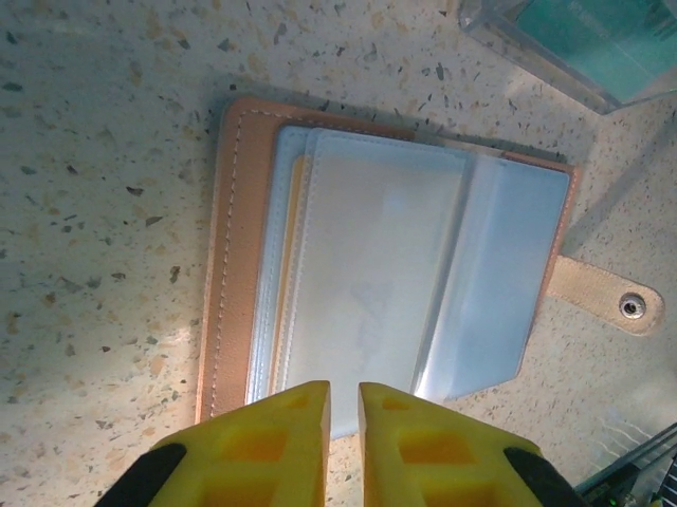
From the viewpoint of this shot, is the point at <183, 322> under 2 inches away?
No
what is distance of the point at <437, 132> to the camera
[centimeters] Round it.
About 13 centimeters
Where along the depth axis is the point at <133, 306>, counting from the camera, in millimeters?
About 96 millimeters
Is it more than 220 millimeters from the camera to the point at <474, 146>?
No
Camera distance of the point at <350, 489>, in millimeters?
About 168 millimeters
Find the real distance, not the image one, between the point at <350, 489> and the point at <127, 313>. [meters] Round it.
About 0.12 meters
